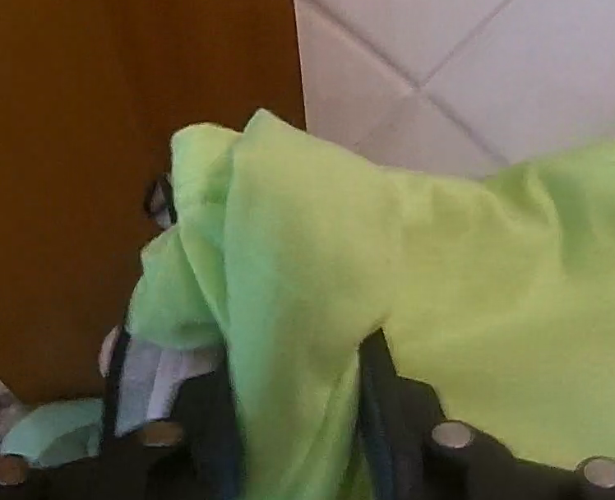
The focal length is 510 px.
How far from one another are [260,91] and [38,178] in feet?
0.658

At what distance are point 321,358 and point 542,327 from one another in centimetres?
7.6

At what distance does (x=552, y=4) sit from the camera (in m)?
0.449

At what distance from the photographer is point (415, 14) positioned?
18.01 inches

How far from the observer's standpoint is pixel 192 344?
0.359 ft

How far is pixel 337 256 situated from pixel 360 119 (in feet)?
1.515

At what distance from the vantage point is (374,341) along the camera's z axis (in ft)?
0.353

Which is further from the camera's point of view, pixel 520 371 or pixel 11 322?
pixel 11 322

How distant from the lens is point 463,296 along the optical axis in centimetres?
13.5

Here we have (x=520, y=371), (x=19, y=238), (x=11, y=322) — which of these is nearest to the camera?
(x=520, y=371)

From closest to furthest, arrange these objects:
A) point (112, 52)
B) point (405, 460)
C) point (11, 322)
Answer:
point (405, 460) < point (112, 52) < point (11, 322)

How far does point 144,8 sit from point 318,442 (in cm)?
33.2

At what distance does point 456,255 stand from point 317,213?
5.8 cm

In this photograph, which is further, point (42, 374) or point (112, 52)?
point (42, 374)

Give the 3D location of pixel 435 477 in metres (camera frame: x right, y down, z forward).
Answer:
(0.021, 0.038, 0.076)

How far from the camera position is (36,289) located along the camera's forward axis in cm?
42.8

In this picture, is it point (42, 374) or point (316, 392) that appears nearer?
point (316, 392)

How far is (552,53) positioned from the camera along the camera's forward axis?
49.1cm

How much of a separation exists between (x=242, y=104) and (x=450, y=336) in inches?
13.02

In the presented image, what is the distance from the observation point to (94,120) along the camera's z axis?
0.355 meters

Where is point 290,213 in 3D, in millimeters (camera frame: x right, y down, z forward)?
(-3, -7, 94)

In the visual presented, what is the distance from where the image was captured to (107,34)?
316 millimetres

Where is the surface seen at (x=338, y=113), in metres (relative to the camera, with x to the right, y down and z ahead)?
(0.034, -0.146, 0.527)
